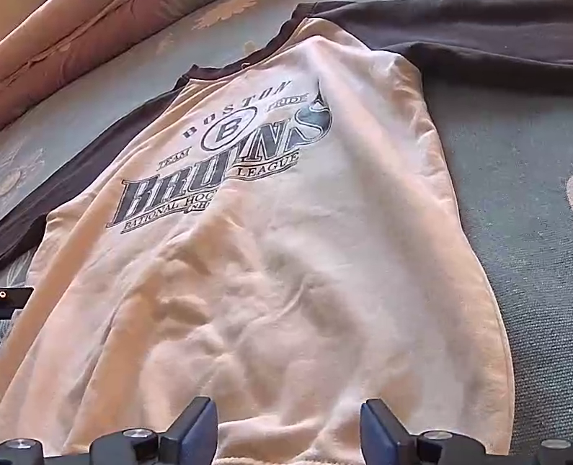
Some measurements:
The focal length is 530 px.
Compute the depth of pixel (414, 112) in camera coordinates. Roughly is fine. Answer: About 0.34 meters
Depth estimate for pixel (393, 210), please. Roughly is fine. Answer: About 0.29 meters
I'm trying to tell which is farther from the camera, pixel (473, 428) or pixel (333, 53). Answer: Pixel (333, 53)
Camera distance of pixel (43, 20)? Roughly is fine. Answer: About 1.13 meters
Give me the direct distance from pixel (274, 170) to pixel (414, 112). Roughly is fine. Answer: About 0.11 meters
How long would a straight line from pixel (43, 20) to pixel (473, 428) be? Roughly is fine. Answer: About 1.30 meters
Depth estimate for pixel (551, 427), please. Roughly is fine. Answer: About 0.17 meters
